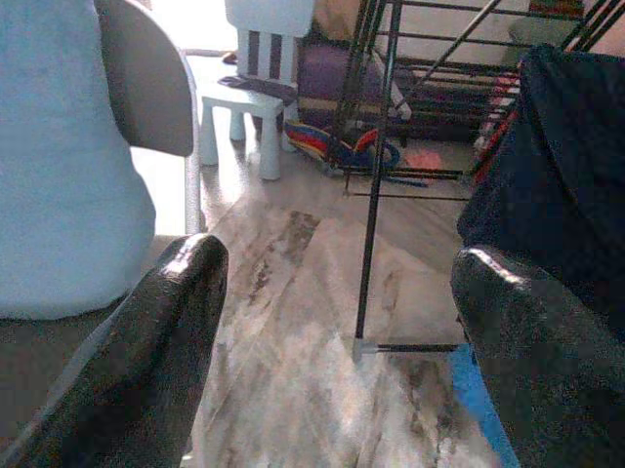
how far is it the point at (368, 380) to the point at (354, 450)
Answer in centimetres.
15.7 centimetres.
Check whether the distance from the camera to the point at (108, 227) exceeds 30 centimetres. Return a boolean.
True
which one is more distant the point at (8, 147) or the point at (368, 380)
The point at (368, 380).
Ranking the point at (274, 299) and the point at (295, 224) by distance from the camera, which comes out farther?
The point at (295, 224).
Answer this for the image: the point at (354, 450) closer to the camera than the point at (406, 278)? Return a boolean.
True
